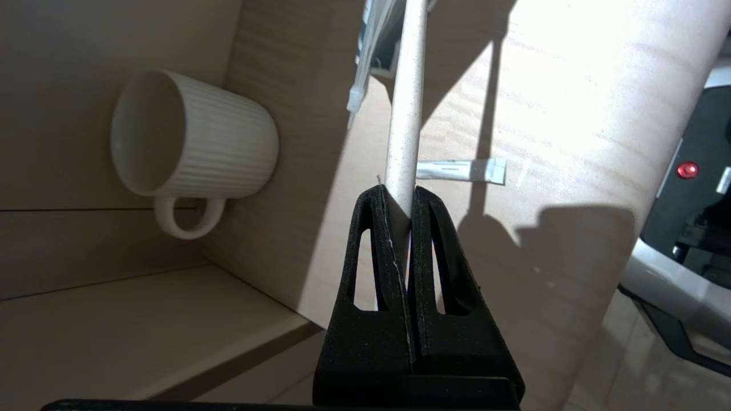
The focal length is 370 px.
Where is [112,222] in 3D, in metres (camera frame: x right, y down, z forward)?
(-0.211, 0.010, 0.307)

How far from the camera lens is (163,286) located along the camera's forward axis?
30.2cm

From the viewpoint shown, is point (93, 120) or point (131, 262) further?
point (131, 262)

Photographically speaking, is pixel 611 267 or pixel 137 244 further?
pixel 137 244

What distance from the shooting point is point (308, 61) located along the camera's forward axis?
1.021ft

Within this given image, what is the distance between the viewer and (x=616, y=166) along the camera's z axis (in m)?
0.216

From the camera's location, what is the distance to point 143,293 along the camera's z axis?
0.928 ft

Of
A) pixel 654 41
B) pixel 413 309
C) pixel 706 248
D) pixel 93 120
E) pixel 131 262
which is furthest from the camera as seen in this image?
pixel 706 248

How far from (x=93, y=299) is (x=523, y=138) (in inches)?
12.34

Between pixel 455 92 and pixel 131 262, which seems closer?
pixel 455 92

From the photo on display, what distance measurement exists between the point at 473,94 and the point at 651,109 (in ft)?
0.333

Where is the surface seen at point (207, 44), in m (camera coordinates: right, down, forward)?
(-0.147, -0.153, 0.341)

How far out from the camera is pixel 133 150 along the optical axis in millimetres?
282

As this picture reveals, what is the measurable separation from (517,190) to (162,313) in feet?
0.854

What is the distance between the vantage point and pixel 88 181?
0.941 feet

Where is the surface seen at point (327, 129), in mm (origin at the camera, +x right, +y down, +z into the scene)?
(-31, -66, 303)

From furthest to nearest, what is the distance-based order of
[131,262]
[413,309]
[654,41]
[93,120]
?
[131,262]
[93,120]
[654,41]
[413,309]

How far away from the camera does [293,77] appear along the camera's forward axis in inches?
12.54

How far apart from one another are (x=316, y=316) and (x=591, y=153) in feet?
0.766

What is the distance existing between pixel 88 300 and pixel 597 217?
340mm

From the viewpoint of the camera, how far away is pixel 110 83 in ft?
0.933

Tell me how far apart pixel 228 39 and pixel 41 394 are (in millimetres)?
301

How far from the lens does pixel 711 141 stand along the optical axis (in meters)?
0.583
